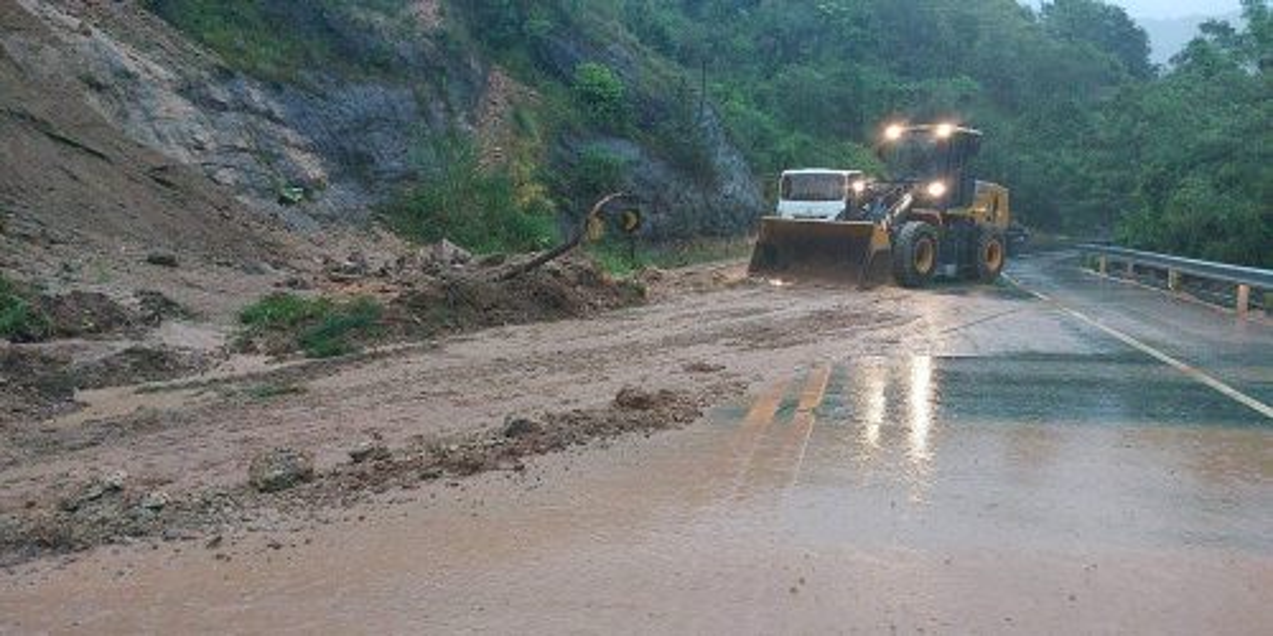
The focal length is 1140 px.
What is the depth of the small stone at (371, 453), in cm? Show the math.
Endpoints: (348, 455), (389, 448)
Physical size ~ 26.2 cm
Size in the image = sqrt((389 - 348)**2 + (455 - 448)**2) = 42 px
Depth = focal length * physical size / size in the image = 1140 * 26.2 / 42 = 711.1 cm
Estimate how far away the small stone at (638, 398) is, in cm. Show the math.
Endpoints: (614, 397), (657, 400)
Physical size ~ 34.4 cm
Size in the image = sqrt((657 - 614)**2 + (400 - 397)**2) = 43 px
Depth = focal length * physical size / size in the image = 1140 * 34.4 / 43 = 912.0 cm
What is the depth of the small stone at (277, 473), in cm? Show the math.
Endpoints: (248, 482), (313, 463)
Physical size ~ 39.6 cm
Size in the image = sqrt((313 - 248)**2 + (482 - 463)**2) = 68 px
Depth = focal length * physical size / size in the image = 1140 * 39.6 / 68 = 663.9 cm
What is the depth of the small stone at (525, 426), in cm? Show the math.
Endpoints: (502, 429), (542, 424)
Physical size ~ 28.3 cm
Size in the image = sqrt((542 - 502)**2 + (429 - 424)**2) = 40 px
Depth = focal length * physical size / size in the image = 1140 * 28.3 / 40 = 806.5 cm
